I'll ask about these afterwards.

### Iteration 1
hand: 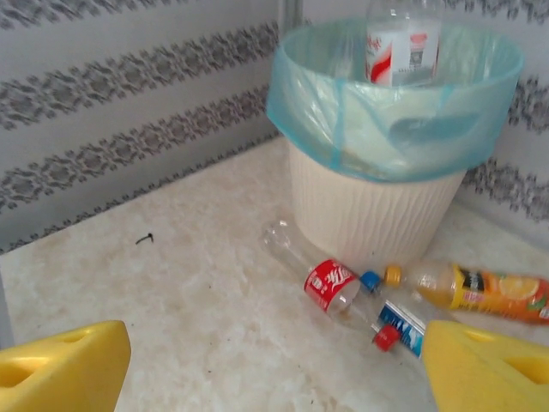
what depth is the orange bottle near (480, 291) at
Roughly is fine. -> The camera is 0.42 m from the orange bottle near (480, 291).
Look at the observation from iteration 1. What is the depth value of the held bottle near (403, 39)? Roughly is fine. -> Close to 0.29 m.

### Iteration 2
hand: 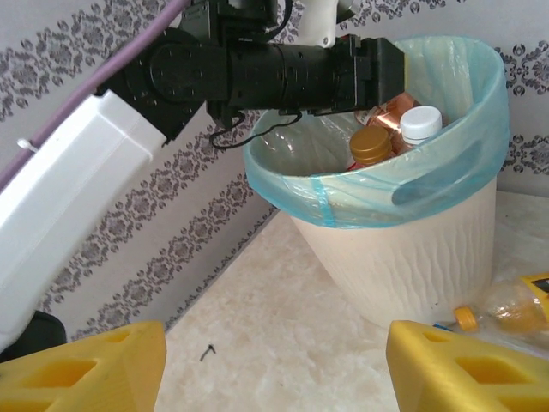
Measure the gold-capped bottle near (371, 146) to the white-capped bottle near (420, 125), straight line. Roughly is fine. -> Approximately 0.06 m.
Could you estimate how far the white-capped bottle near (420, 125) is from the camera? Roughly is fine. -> About 0.28 m from the camera.
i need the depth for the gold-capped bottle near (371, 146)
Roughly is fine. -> The depth is 0.34 m.
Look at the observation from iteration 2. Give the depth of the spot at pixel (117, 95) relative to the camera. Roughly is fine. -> It's 0.21 m away.
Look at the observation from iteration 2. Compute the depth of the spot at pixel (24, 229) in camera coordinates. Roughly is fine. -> Depth: 0.20 m.
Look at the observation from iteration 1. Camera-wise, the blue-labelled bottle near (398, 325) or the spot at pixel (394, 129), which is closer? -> The spot at pixel (394, 129) is nearer the lens.
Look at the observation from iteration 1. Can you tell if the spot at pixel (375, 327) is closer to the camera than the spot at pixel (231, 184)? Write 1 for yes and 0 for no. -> 1
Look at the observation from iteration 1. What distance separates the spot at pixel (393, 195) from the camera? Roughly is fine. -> Approximately 0.37 m.
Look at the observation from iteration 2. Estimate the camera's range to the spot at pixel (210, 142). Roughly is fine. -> Estimated at 0.70 m.
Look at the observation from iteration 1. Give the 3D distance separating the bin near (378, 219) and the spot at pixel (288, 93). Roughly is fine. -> About 0.18 m, straight-line.
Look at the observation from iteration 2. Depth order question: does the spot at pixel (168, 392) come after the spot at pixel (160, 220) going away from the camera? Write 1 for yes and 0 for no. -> 0
